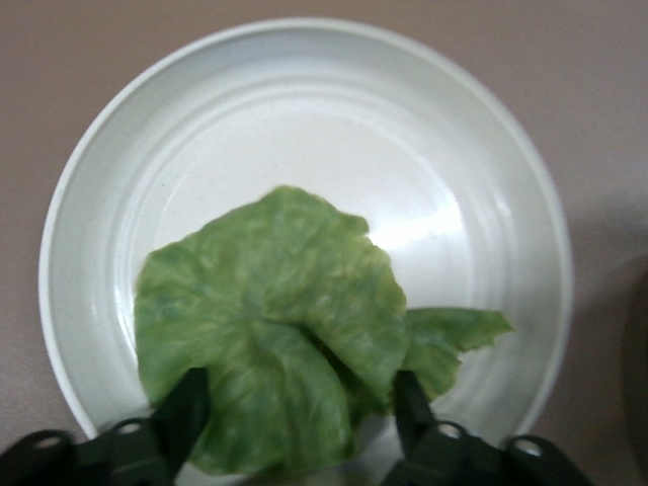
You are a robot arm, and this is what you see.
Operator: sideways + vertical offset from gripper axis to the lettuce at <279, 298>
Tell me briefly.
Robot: Approximately 0.8 centimetres to the left and 4.4 centimetres up.
